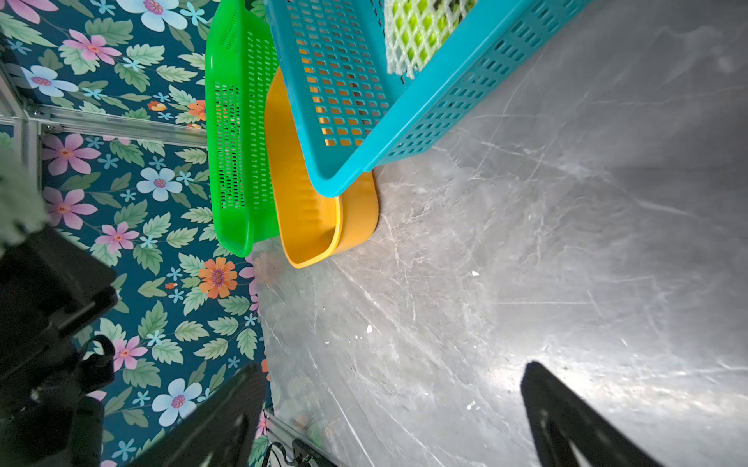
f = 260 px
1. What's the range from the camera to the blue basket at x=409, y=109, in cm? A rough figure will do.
14 cm
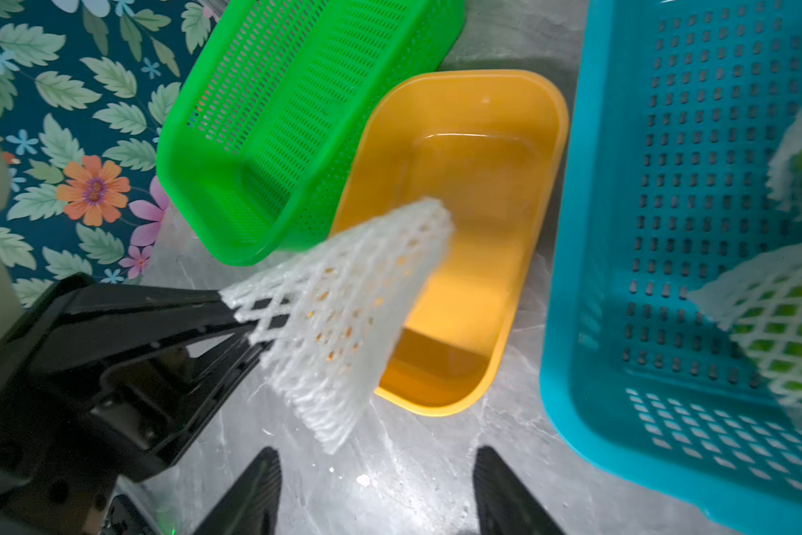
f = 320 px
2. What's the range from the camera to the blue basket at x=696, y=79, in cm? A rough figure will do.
24 cm
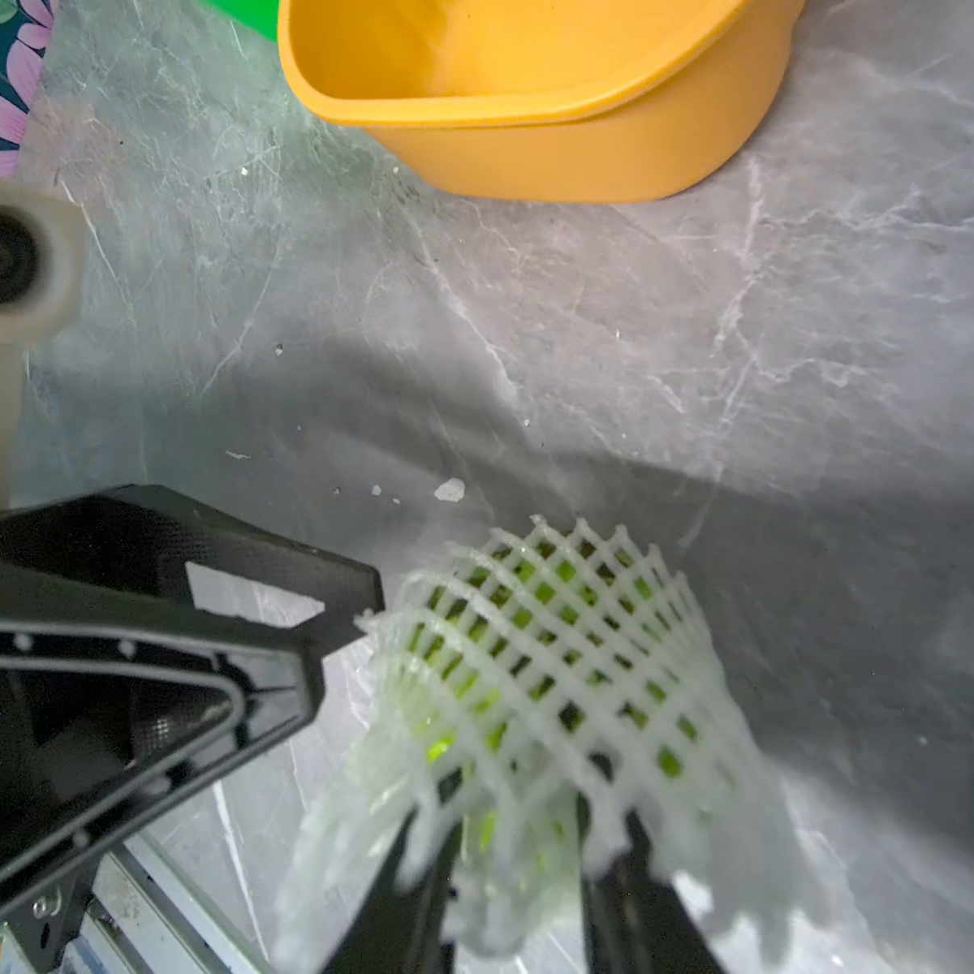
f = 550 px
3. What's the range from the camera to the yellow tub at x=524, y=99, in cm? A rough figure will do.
13 cm
